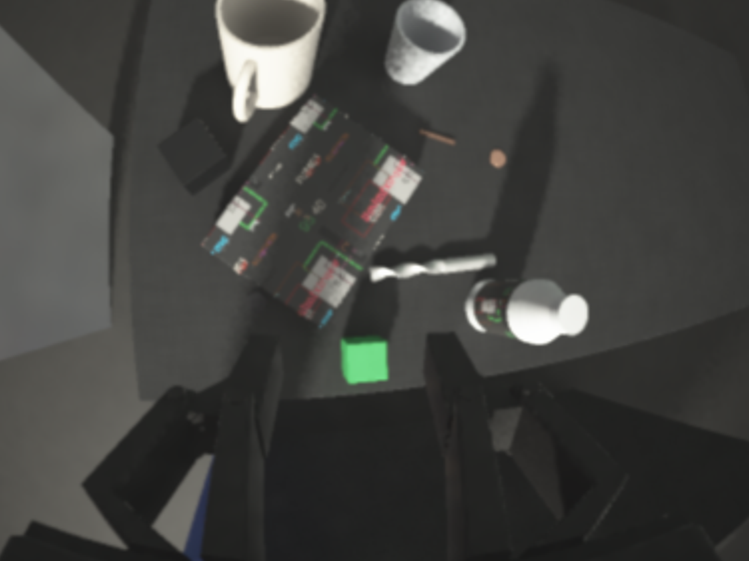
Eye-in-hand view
The side-to-side move that centers the gripper on the drill bit at pixel (x=436, y=266) is 8.4 cm right.
The approach-axis offset between the TCP and the bottle at pixel (x=526, y=310) is 17.7 cm.
Lining the jaws up with the cube at pixel (x=364, y=358) requires a translation of 1.2 cm right and 15.4 cm down.
For pointing at the cup at pixel (x=426, y=32), the required shift in the wrist image is up.
The approach-axis offset between the TCP and the box at pixel (x=314, y=210) is 25.4 cm.
Taken left-right from the claw, the cup at pixel (x=426, y=32) is located 8.0 cm right.
Aiming the tool tip at the mug at pixel (x=268, y=20) without moving forward requires 8.1 cm left and 14.1 cm up.
